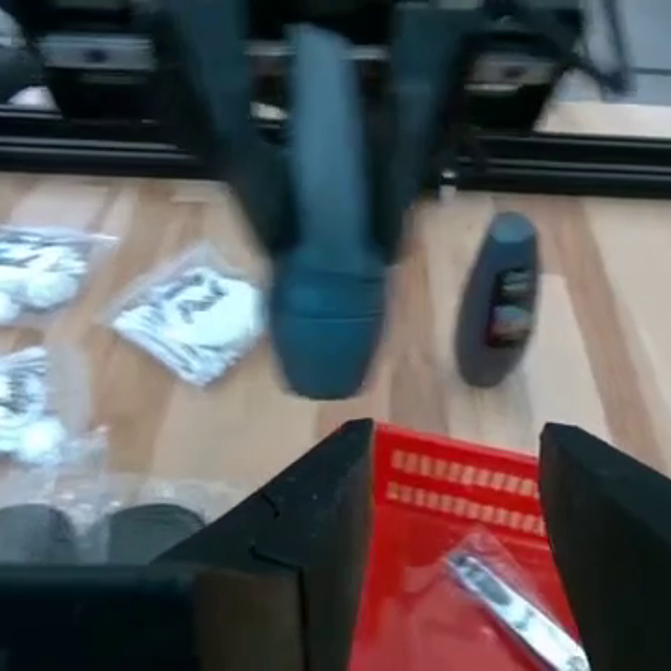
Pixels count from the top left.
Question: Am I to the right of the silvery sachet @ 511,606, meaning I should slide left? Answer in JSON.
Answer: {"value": false}

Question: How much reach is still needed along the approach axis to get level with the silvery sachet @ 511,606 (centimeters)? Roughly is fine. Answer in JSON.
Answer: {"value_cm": 12}

